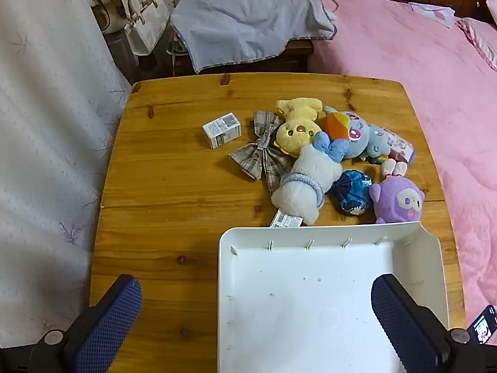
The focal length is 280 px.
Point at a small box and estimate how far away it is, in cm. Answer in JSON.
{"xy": [221, 130], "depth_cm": 42.5}
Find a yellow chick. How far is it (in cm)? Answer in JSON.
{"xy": [298, 127], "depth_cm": 40.8}
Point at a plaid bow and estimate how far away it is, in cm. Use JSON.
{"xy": [260, 150], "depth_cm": 41.9}
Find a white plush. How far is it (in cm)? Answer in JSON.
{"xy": [304, 189], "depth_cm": 36.1}
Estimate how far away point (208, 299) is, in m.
0.356
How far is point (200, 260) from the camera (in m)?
0.375
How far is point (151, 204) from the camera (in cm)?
40.4
